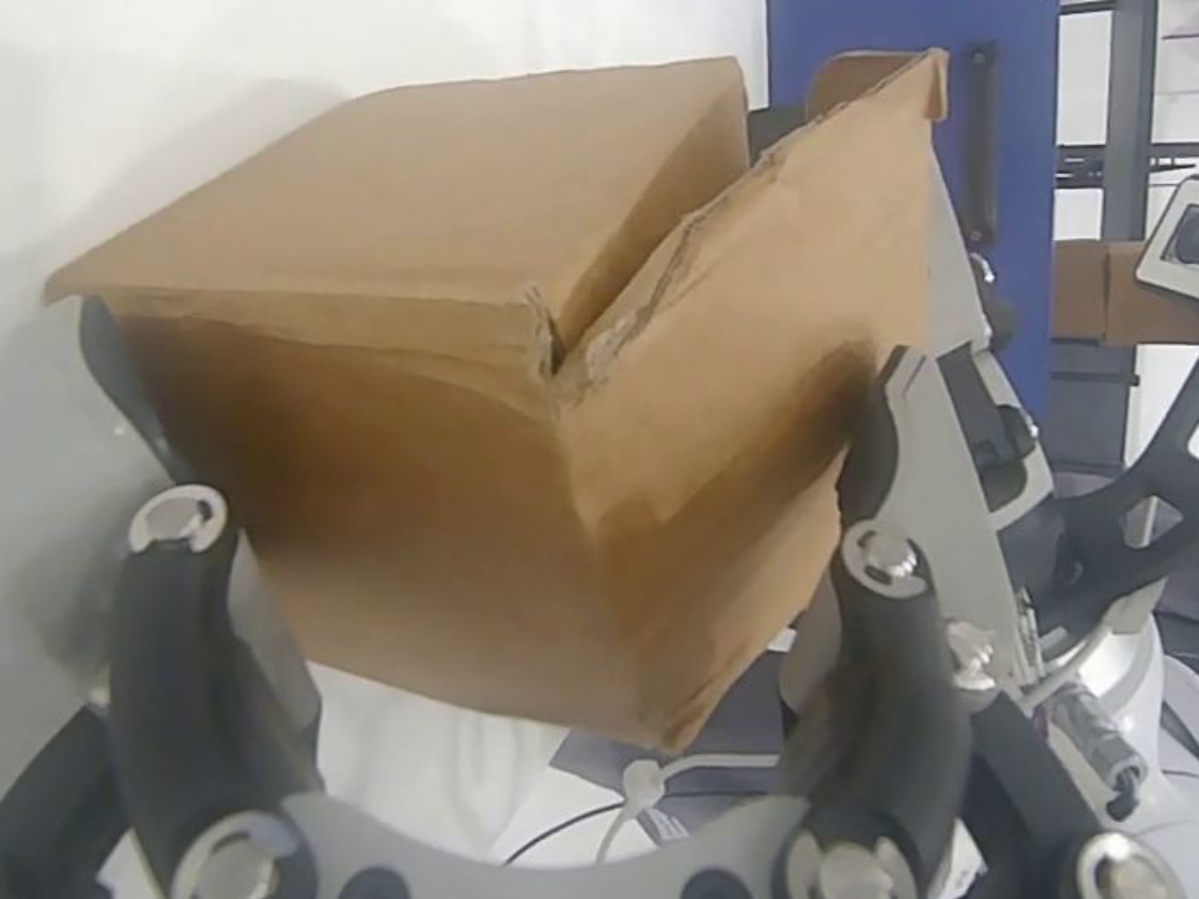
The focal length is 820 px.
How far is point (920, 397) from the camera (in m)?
0.124
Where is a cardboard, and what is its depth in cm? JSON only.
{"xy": [1099, 298], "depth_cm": 70.0}
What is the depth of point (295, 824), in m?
0.064
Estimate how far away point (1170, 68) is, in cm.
581.9
